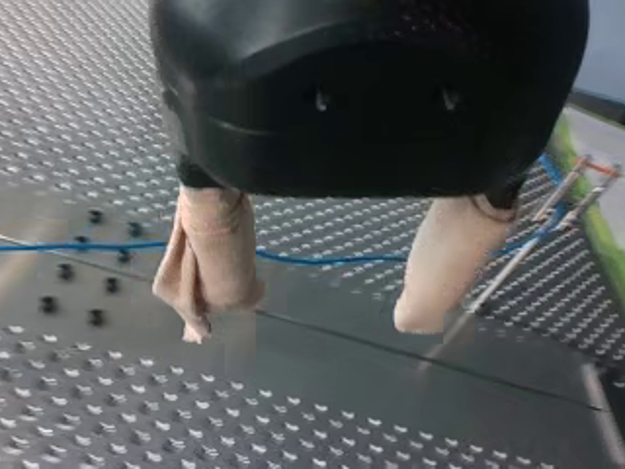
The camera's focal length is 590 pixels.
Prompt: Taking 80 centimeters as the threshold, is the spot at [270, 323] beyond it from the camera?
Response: no

